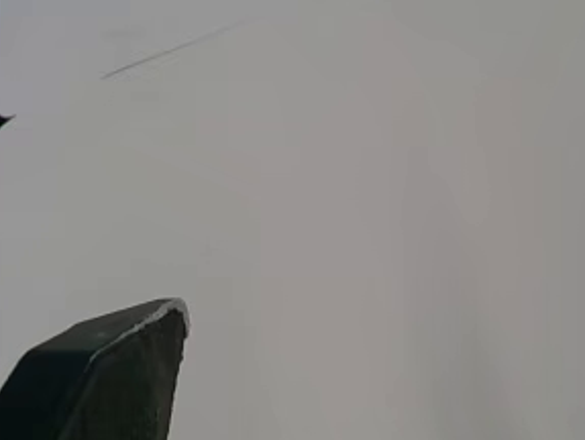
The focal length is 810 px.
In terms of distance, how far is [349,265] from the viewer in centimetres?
26.9

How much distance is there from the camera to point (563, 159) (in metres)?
0.26

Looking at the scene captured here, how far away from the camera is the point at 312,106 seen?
31.3cm

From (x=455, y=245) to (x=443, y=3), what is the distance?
0.11 meters

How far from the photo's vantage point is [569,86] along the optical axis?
0.882ft

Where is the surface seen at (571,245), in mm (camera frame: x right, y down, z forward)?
(86, 8, 239)

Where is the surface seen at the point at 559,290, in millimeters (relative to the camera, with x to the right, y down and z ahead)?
(81, 21, 233)

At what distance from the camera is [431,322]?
0.25 m

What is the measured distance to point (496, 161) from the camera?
26.5 cm

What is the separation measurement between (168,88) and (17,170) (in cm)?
7.5

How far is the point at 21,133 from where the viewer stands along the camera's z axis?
376 millimetres

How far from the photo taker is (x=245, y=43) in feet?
1.14

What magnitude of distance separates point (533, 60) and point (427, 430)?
13.9cm

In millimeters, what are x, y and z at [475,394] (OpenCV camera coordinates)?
(54, 51, 229)

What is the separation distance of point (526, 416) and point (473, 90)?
0.12m

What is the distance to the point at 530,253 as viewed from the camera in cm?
24.3
